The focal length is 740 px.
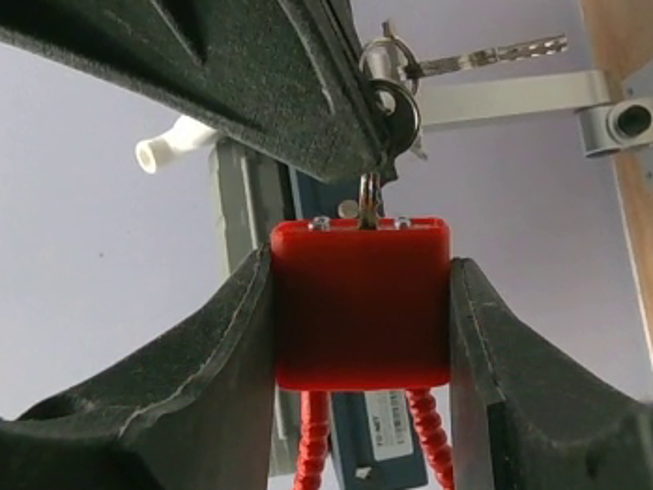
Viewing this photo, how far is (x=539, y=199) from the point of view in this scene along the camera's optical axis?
69.2 centimetres

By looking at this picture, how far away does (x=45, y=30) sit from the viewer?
13.6cm

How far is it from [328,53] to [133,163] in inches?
23.56

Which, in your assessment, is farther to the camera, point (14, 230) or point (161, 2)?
point (14, 230)

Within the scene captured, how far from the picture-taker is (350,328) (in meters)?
0.137

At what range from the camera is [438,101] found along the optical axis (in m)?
0.532

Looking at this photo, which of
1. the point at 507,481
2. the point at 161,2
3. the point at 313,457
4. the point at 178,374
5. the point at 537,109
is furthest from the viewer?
the point at 537,109

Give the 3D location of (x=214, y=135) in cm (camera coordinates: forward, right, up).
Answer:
(44.2, -6.6, 6.6)

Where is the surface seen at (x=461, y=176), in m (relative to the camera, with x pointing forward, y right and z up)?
(0.691, 0.129, 0.066)

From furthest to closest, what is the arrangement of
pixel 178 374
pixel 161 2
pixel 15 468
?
pixel 161 2 → pixel 178 374 → pixel 15 468

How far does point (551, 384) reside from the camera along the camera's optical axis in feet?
0.272

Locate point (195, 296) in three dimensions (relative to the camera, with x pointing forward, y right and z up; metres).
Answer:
(0.687, -0.117, -0.045)

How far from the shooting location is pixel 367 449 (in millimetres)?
381

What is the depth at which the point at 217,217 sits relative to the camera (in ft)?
1.473

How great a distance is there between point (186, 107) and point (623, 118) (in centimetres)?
48.2

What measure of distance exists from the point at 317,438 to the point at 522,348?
6.5 centimetres

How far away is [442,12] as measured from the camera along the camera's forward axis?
0.709 metres

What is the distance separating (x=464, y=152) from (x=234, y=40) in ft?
1.925

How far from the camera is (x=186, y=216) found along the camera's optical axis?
691 millimetres

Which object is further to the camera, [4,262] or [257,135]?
[4,262]

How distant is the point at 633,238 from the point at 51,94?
0.555m

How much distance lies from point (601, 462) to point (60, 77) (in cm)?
72.4

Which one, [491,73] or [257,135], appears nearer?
[257,135]
